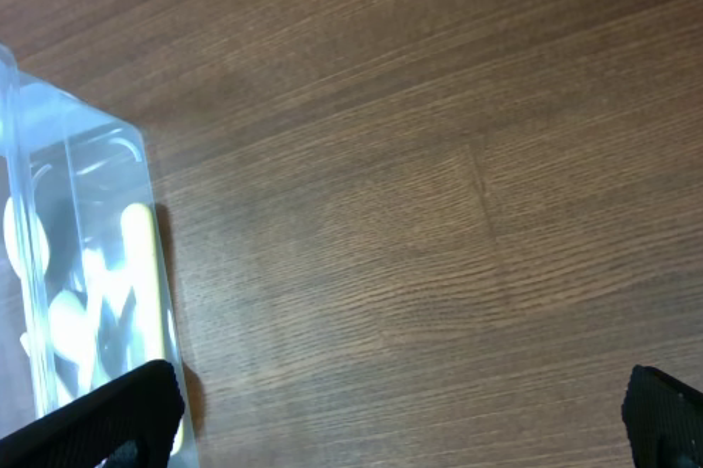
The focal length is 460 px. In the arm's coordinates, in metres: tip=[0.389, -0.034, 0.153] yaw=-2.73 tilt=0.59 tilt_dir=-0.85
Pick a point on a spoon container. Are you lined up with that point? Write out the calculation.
Spoon container: pixel (50, 233)
Where the gripper would land: (462, 318)
Gap right in the image ≈ -0.280 m
Gap up in the image ≈ 0.051 m
Image right, in the arm's axes = (cos(yaw), sin(yaw)) = (cos(-2.73), sin(-2.73)) = (-0.916, -0.400)
Image up, in the arm's axes = (-sin(yaw), cos(yaw)) = (0.400, -0.916)
Move = gap right × image right + gap up × image up = -0.280 × (-0.916, -0.400) + 0.051 × (0.400, -0.916) = (0.277, 0.065) m
Target = tip + move = (0.389, -0.034) + (0.277, 0.065) = (0.666, 0.031) m
Distance to move = √(0.277² + 0.065²) = 0.285 m
Lined up (within 0.02 m)? 0.285 ≥ 0.02, so no
